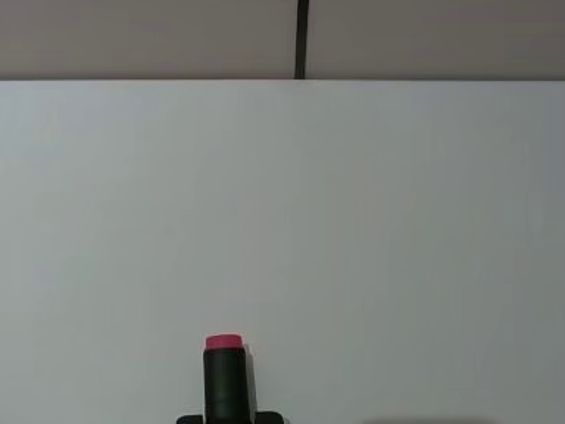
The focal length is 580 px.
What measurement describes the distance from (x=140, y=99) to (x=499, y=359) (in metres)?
0.18

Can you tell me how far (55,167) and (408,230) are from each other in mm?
146

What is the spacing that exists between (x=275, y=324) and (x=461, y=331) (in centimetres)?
6.5

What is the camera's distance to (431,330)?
0.21 m

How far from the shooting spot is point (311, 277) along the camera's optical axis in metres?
0.22

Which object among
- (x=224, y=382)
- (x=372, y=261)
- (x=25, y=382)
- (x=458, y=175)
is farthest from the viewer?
(x=458, y=175)

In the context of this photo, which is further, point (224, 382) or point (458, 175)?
point (458, 175)

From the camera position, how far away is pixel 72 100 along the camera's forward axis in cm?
25.8

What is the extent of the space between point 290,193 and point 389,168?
43mm

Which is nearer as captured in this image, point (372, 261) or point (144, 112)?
point (372, 261)

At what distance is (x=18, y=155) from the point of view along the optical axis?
239 millimetres

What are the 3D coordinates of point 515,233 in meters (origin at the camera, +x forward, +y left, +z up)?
(0.231, -0.088, -0.009)

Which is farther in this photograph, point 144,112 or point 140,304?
point 144,112

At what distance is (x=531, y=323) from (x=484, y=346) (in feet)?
0.07

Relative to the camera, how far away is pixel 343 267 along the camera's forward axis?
8.64 inches

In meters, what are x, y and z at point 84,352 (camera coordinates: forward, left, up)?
(0.197, 0.070, -0.050)

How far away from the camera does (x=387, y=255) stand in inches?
8.78

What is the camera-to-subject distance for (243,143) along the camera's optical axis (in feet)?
0.82

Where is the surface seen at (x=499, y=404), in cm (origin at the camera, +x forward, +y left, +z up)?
(19.7, -7.2, -6.4)

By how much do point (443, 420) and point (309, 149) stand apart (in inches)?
4.65

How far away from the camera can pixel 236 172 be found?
0.24 metres

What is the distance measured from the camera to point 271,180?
0.784 feet

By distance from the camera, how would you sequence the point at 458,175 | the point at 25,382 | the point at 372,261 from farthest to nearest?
the point at 458,175, the point at 372,261, the point at 25,382
